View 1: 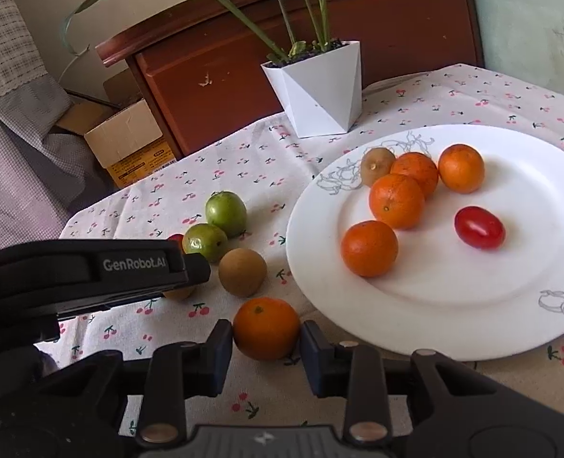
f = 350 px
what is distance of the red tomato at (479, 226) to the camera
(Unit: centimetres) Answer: Approximately 16.2 cm.
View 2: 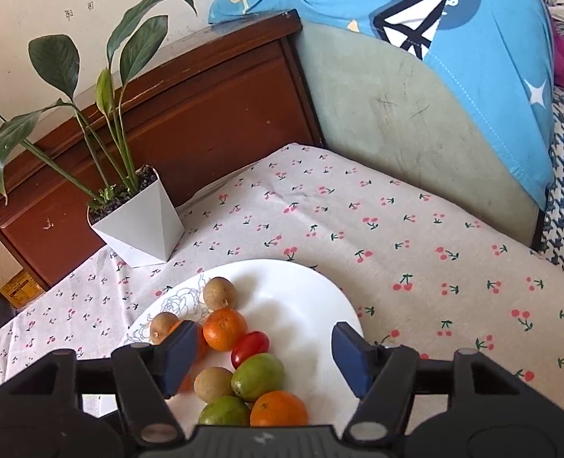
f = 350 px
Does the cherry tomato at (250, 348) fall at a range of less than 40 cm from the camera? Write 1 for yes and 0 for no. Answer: 1
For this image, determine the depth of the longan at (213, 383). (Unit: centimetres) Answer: Approximately 20.4 cm.
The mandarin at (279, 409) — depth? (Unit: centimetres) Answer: Approximately 17.4 cm.
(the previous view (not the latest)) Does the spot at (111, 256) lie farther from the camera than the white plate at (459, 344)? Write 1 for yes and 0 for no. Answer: 0
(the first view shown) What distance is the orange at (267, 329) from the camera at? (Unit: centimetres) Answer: Approximately 13.4 cm.
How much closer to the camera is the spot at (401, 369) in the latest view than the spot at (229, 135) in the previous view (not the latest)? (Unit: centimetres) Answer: 34.6 cm.
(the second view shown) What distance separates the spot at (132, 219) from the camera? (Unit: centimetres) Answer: Approximately 33.9 cm.
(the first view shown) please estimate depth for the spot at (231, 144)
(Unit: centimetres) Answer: Approximately 41.1 cm.
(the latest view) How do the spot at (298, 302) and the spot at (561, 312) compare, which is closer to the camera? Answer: The spot at (561, 312).
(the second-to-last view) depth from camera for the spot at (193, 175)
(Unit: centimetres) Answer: Approximately 38.1 cm.
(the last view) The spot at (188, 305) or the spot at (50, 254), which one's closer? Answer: The spot at (188, 305).
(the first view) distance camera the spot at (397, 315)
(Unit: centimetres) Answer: Approximately 15.1 cm.
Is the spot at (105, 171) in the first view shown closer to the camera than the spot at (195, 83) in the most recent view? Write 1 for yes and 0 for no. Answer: 0
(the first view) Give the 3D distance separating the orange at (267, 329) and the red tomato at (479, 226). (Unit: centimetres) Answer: Approximately 11.8 cm.
